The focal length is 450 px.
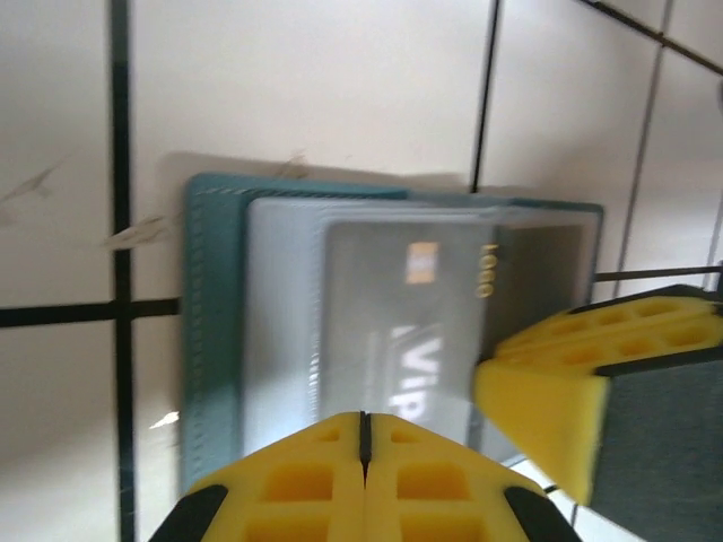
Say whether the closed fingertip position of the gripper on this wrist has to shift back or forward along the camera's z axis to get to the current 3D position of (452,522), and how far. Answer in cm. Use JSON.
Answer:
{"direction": "back", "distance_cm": 3.6}

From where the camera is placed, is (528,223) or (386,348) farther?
(528,223)

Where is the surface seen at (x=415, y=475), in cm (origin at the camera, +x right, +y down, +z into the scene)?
(0.9, 3.2, 7.1)

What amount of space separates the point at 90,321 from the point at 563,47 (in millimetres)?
164

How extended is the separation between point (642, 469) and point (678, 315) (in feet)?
0.140

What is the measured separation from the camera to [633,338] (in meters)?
0.116

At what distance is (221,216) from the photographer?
9.5 centimetres

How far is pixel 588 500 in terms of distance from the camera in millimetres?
109

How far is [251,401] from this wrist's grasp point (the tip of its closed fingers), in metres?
0.028

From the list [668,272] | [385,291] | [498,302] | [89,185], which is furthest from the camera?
[668,272]

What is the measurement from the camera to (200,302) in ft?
0.316

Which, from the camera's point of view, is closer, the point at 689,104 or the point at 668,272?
the point at 689,104

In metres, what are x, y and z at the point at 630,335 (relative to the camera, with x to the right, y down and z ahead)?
(0.072, 0.016, 0.117)

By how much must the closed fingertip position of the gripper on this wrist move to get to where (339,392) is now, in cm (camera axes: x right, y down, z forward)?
(-0.7, -0.3, 2.2)

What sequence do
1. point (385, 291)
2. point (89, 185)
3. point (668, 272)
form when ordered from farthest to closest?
1. point (668, 272)
2. point (385, 291)
3. point (89, 185)

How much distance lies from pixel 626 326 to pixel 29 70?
0.148 metres

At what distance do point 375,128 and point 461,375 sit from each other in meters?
0.077

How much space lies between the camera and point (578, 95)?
0.161 meters

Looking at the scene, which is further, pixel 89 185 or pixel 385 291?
pixel 385 291

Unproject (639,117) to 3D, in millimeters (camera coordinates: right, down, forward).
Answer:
(118, -65, 185)

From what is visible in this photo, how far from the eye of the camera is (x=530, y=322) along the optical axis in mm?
152

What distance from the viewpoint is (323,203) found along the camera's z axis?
0.338 ft

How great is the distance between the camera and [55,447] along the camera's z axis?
0.091 metres

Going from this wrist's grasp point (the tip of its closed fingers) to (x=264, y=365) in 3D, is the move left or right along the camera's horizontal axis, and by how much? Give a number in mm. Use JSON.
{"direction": "left", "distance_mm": 23}

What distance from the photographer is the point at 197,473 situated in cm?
10.1

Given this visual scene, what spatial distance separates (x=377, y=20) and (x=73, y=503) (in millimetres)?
132

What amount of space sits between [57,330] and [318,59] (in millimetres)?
82
